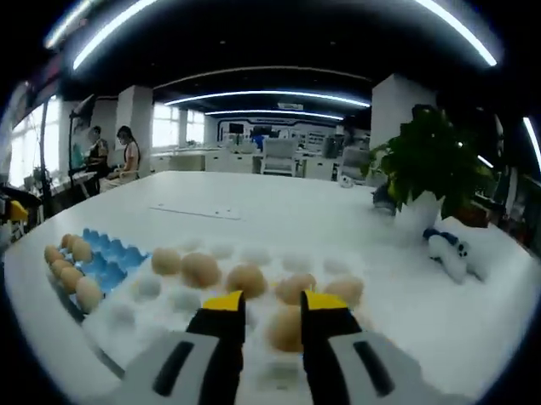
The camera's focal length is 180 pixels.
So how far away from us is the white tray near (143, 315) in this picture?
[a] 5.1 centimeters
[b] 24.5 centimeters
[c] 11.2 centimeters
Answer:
c
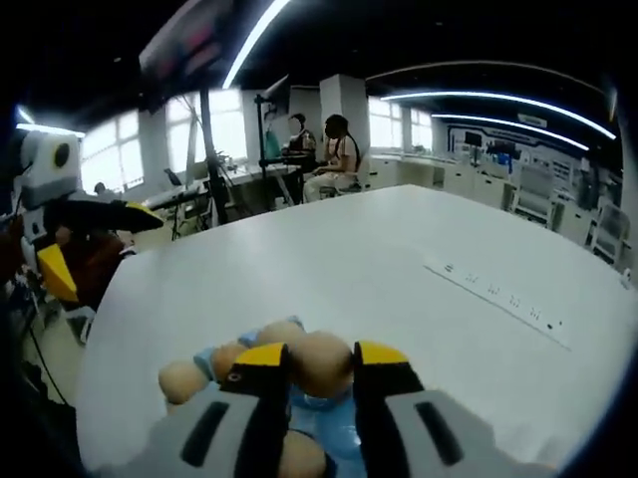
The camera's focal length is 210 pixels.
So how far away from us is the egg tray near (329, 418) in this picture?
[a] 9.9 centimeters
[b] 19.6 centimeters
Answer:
a
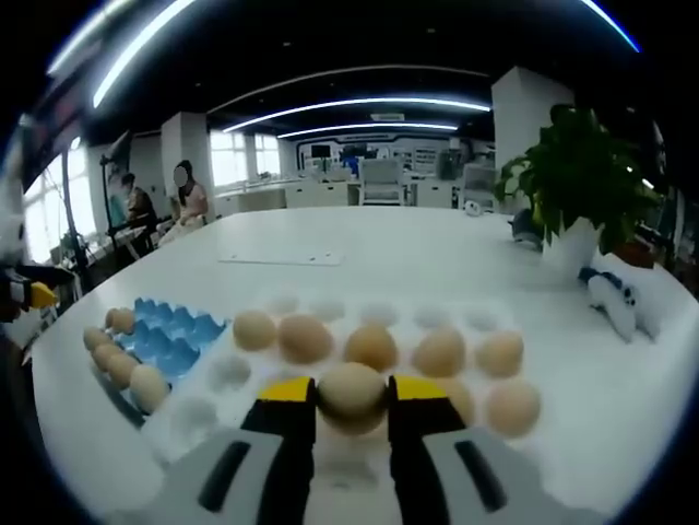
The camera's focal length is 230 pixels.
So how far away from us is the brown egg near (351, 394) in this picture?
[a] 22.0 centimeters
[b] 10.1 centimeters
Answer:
b
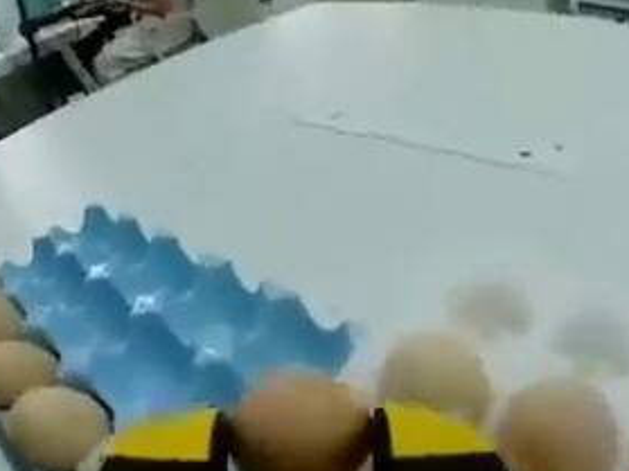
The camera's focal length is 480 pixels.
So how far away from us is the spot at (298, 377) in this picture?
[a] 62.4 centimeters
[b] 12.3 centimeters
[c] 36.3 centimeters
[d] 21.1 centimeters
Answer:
b
